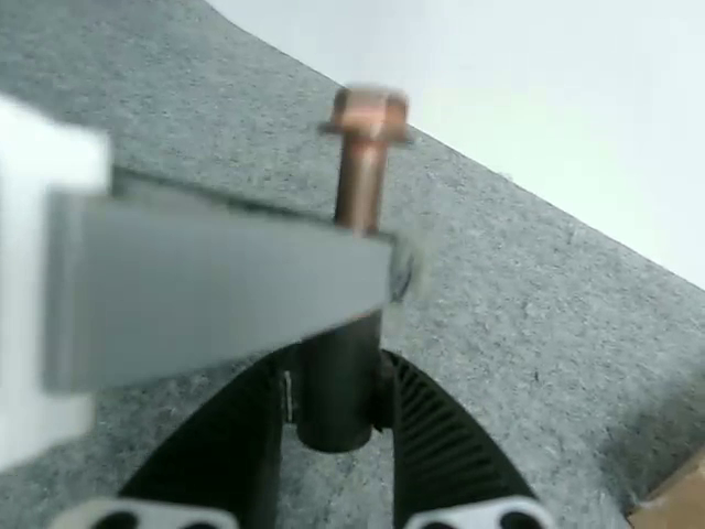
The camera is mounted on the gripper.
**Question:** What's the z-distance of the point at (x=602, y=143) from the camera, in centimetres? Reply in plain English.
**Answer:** The depth of the point at (x=602, y=143) is 42 centimeters.

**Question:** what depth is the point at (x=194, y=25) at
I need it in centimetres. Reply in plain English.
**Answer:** The distance from the camera to the point at (x=194, y=25) comes out to 59 centimeters.

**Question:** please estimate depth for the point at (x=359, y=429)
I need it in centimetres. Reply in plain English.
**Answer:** The camera sees the point at (x=359, y=429) at a depth of 12 centimeters.

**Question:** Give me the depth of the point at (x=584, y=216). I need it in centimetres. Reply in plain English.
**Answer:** The distance from the camera to the point at (x=584, y=216) comes out to 45 centimeters.

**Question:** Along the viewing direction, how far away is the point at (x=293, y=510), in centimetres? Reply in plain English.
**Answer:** Seen from the camera, the point at (x=293, y=510) lies at a depth of 20 centimeters.

